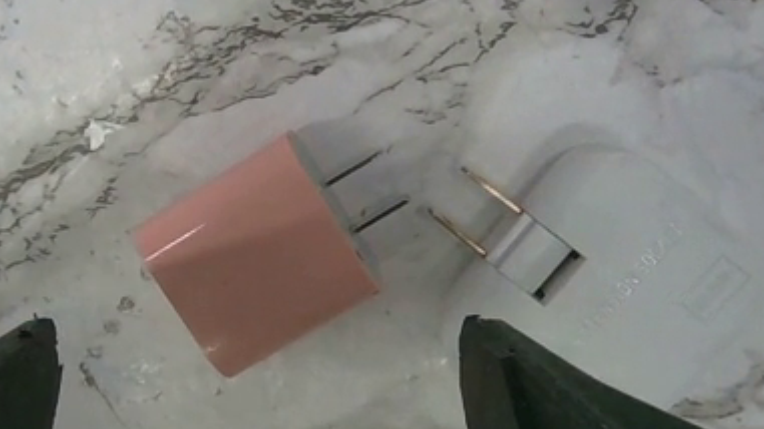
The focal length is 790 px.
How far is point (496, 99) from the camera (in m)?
0.187
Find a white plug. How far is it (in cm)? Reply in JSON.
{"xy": [612, 267], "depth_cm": 17.9}
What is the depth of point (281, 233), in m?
0.172
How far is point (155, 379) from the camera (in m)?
0.211
